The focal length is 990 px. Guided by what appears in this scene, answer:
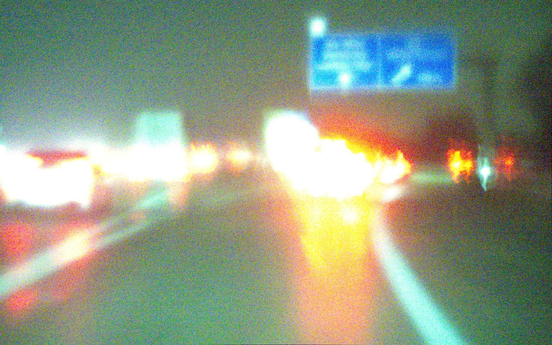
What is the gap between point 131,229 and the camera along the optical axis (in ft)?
62.4

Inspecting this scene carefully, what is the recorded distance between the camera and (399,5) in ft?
179

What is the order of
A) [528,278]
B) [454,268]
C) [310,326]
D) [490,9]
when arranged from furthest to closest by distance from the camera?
[490,9] → [454,268] → [528,278] → [310,326]

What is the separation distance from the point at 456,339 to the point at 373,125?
154 feet

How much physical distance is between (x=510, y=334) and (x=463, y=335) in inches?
18.4

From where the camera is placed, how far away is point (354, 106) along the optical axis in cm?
5504

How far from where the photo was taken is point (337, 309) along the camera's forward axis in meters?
9.75

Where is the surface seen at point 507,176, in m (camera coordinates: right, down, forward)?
(9.86, 0.30, 41.71)

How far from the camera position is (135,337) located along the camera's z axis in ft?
27.1

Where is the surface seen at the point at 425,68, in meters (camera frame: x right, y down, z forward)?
(8.39, -5.55, 54.70)

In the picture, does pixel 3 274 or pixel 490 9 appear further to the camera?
pixel 490 9

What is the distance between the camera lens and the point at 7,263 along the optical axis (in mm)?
13796

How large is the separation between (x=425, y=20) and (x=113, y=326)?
47.6 m

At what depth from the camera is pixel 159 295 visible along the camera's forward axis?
10648 mm

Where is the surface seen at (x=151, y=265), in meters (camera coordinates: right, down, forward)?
(-1.72, 1.35, 13.83)

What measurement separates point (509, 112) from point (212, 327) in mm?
47482

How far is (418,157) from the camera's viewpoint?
180 ft

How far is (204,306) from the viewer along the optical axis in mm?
9941

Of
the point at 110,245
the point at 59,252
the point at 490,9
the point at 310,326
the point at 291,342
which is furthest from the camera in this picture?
the point at 490,9

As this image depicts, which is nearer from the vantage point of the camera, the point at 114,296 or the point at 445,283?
the point at 114,296

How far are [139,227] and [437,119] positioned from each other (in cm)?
3645

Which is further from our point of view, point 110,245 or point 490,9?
point 490,9

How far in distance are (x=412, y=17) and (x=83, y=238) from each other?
39.9 m
